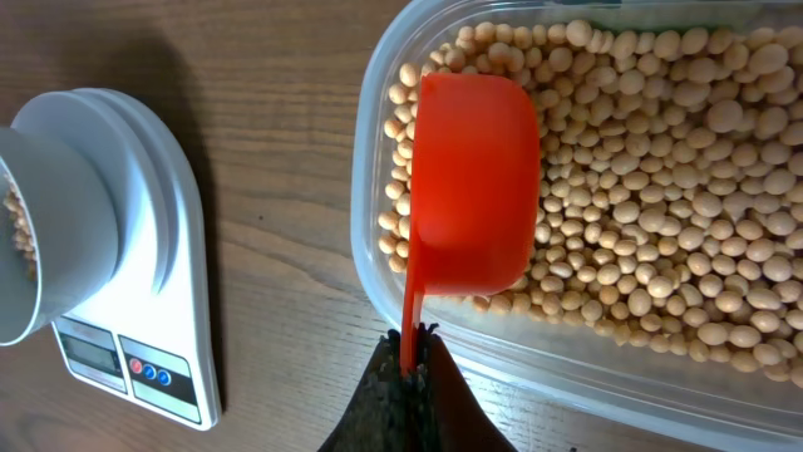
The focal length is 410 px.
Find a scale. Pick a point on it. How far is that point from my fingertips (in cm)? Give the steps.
Where the fingertips would meet: at (396, 373), depth: about 9.5 cm
Scale: at (132, 337), depth: about 27.3 cm
Forward = object depth - fingertip depth = 27.3 - 9.5 = 17.8 cm
Right of the fingertips: about -17.9 cm
Down from the fingertips: about 4.2 cm
Total distance = sqrt(forward^2 + right^2 + down^2) = sqrt(17.8^2 + (-17.9)^2 + 4.2^2) = 25.6 cm
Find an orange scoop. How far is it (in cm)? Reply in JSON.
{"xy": [478, 150], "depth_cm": 9.2}
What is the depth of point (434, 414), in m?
0.06
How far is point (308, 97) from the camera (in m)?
0.21
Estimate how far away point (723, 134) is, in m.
0.11
